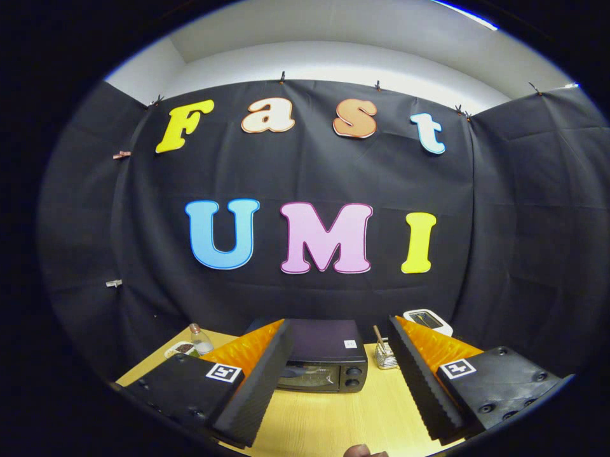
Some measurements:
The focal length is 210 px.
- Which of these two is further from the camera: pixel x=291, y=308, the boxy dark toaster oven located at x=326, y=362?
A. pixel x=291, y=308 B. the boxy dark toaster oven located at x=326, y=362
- A
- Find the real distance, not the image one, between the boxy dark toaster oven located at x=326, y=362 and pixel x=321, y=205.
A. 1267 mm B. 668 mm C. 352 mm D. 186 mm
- B
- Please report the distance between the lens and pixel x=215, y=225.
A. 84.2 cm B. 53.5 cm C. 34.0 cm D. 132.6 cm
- A
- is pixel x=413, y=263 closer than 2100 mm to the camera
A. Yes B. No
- A
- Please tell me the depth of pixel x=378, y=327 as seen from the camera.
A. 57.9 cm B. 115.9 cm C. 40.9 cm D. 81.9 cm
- D
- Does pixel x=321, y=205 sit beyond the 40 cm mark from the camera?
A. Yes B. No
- A
